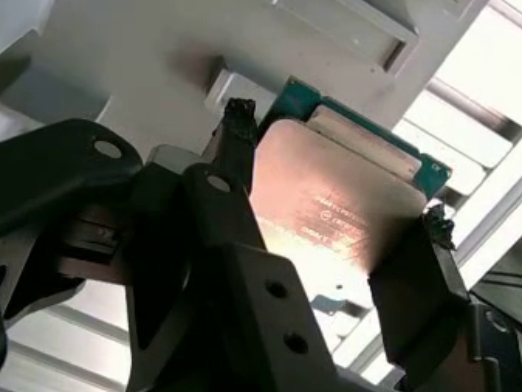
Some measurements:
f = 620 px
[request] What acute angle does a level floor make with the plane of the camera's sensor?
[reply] Roughly 32°.
